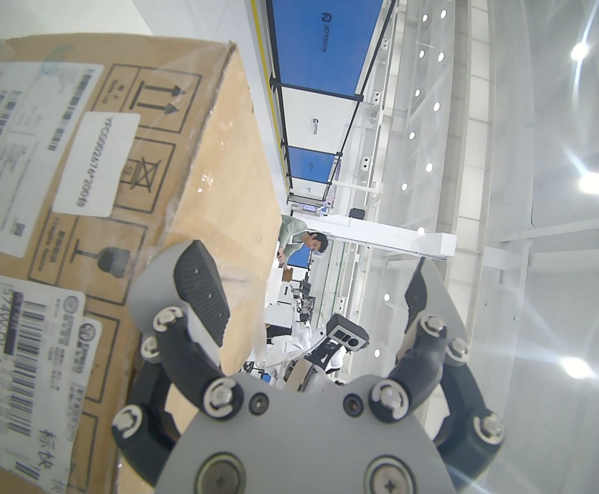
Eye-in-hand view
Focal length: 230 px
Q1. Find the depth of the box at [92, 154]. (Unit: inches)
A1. Roughly 3.6 inches from the viewpoint.

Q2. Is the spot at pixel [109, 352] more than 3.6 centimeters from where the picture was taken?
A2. yep

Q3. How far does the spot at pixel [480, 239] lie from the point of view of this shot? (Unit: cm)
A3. 465.1 centimeters, roughly.

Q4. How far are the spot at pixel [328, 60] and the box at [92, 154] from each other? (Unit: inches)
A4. roughly 113.1 inches

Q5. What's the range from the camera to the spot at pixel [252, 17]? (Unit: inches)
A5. 70.3 inches, roughly.

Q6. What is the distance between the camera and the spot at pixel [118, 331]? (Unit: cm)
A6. Its depth is about 8.2 centimeters.

